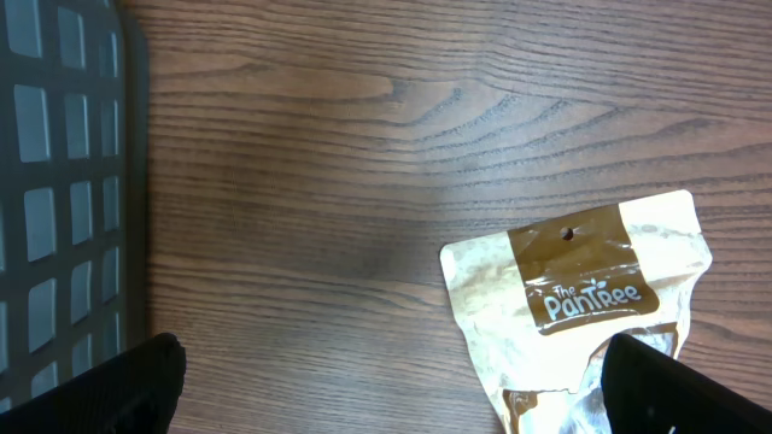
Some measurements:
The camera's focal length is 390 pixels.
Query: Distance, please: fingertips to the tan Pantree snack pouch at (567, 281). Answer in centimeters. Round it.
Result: 19 cm
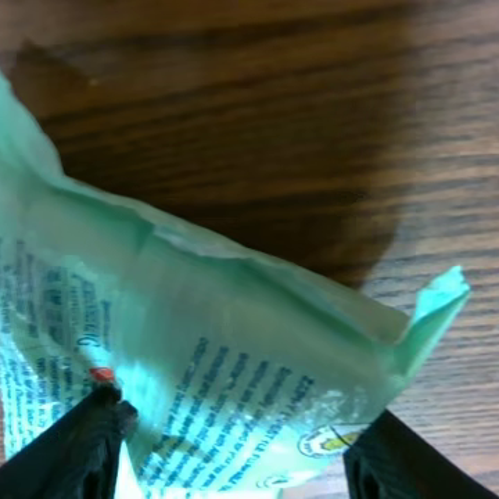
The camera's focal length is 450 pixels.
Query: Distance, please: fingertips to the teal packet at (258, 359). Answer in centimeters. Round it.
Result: 3 cm
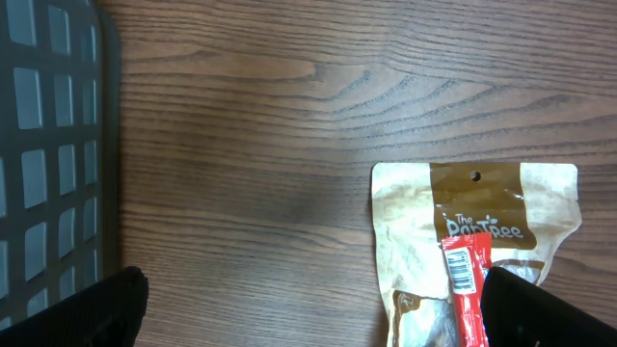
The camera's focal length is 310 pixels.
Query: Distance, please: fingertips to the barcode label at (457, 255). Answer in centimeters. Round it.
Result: 17 cm
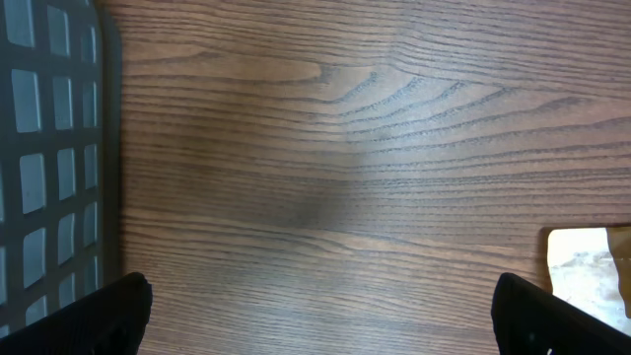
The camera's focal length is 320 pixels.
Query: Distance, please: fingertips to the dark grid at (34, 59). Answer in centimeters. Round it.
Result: 16 cm
